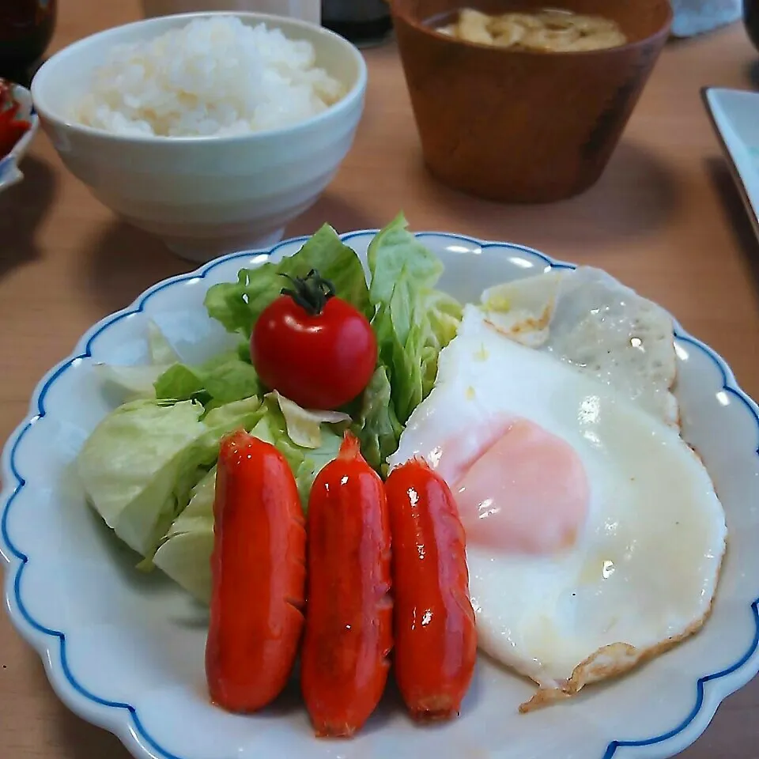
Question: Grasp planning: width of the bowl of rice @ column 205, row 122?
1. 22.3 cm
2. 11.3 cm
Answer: 2

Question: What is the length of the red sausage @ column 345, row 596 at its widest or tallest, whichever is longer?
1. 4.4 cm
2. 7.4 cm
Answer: 2

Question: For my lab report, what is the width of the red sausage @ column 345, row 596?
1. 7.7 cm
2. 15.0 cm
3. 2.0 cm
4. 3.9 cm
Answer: 3

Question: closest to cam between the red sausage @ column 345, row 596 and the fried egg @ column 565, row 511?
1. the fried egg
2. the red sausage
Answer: 2

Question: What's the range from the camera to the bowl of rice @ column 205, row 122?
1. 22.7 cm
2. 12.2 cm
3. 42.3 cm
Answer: 3

